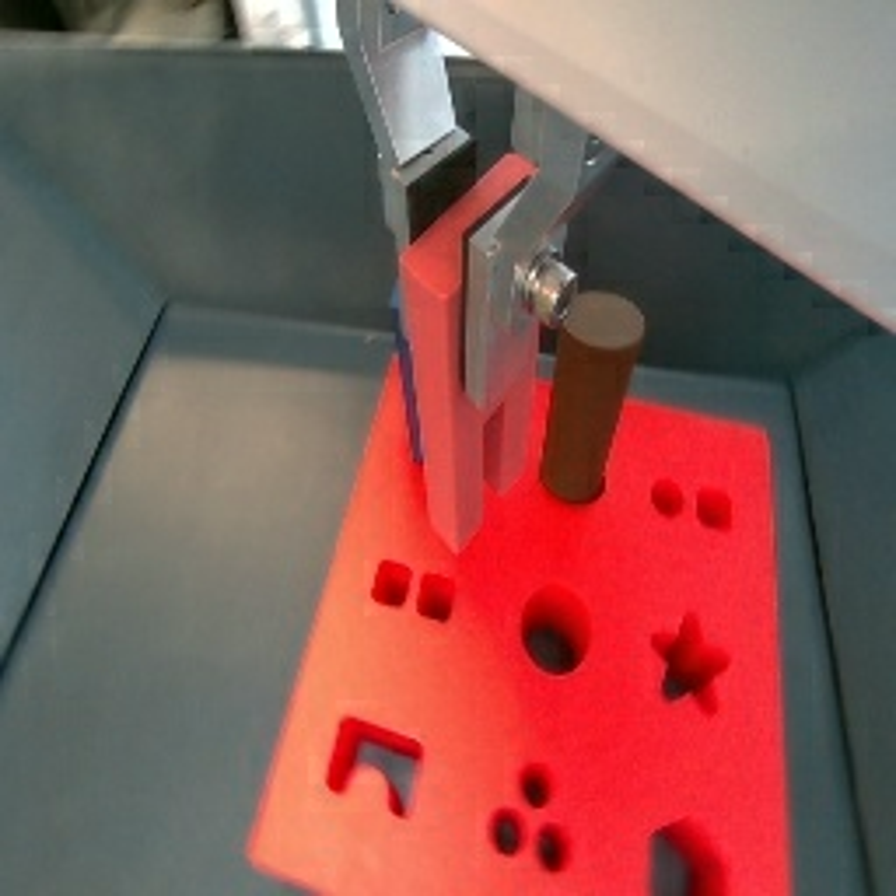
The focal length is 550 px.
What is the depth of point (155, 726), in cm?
31.9
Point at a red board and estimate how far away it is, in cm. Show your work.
Pixel: (568, 694)
Edges: (316, 631), (775, 631)
Size in the image = 775 - 316 = 459 px
Actual size: about 23.3 cm
Distance = focal length * actual size / size in the image = 550 * 23.3 / 459 = 27.9 cm
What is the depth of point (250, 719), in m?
0.318
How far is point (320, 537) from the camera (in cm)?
36.2
